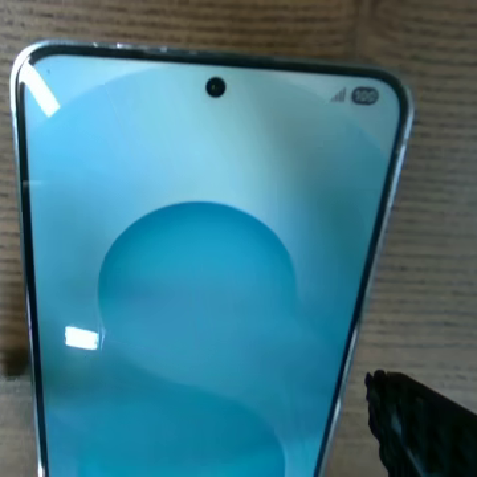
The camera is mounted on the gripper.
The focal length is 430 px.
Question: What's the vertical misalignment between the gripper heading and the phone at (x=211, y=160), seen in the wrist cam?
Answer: About 0.050 m up.

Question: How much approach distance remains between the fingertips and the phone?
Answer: 0.007 m from the fingertips.

